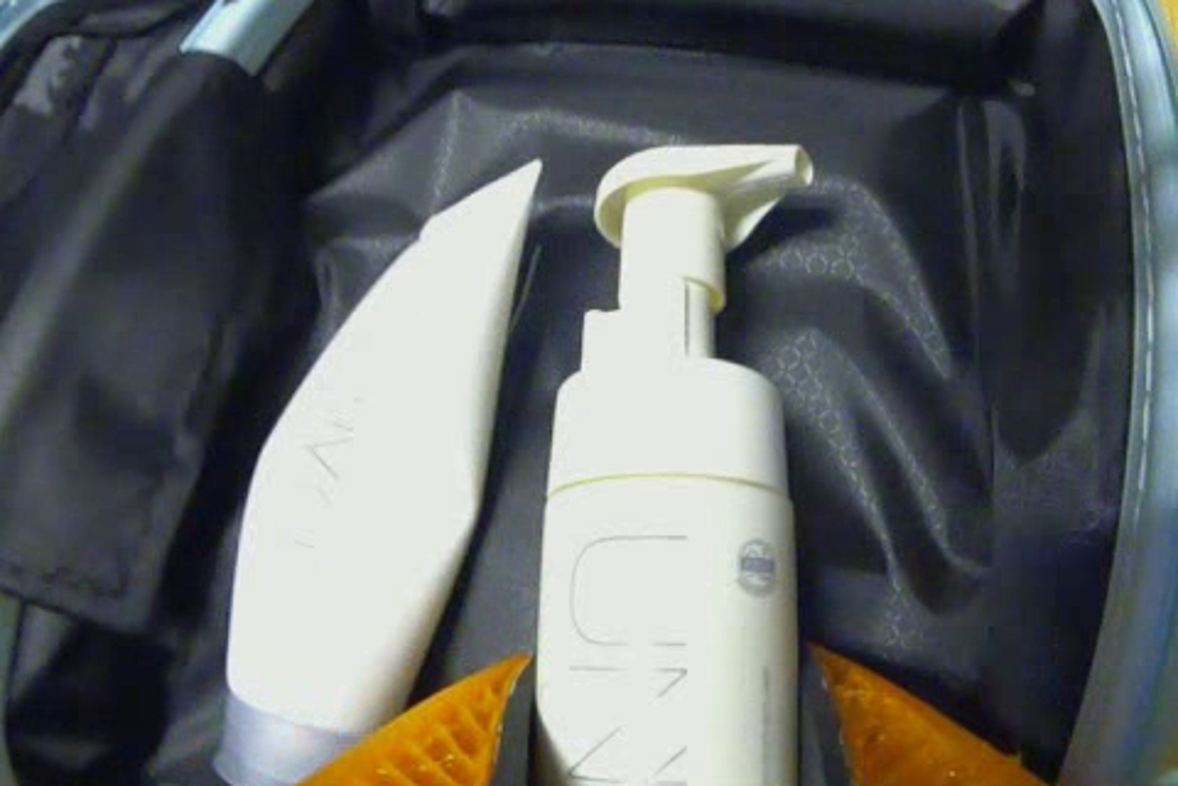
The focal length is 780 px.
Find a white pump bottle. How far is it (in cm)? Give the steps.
Location: (661, 568)
Edge pixels: (543, 568), (791, 574)
Size in the image = √((791 − 543)² + (574 − 568)²) = 248 px
Actual size ≈ 4.1 cm
Distance = focal length × actual size / size in the image = 780 × 4.1 / 248 = 12.9 cm
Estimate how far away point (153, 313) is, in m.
0.15
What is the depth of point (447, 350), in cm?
16.4
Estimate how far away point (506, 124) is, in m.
0.21
